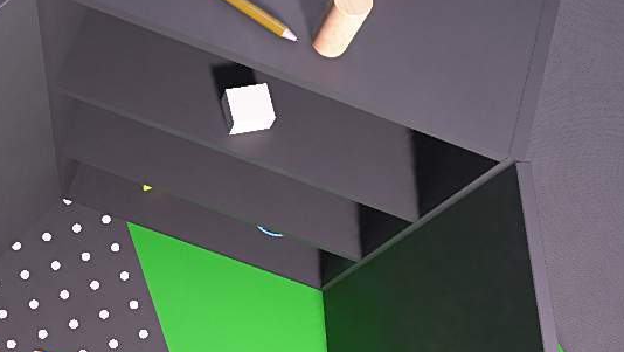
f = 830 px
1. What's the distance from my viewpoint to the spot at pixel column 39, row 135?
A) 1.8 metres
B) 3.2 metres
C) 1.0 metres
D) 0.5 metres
C
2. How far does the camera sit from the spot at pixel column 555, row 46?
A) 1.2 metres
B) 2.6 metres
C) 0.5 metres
B
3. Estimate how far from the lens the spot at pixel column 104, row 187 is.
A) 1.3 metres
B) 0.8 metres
A
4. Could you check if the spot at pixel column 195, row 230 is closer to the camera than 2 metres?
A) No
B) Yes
B
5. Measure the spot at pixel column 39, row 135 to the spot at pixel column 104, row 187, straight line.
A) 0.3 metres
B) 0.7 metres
A
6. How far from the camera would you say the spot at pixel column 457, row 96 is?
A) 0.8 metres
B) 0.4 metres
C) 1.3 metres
A
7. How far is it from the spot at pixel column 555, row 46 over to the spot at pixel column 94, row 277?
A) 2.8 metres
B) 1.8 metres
B
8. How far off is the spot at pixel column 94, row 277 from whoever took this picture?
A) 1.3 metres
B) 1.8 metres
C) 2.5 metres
A
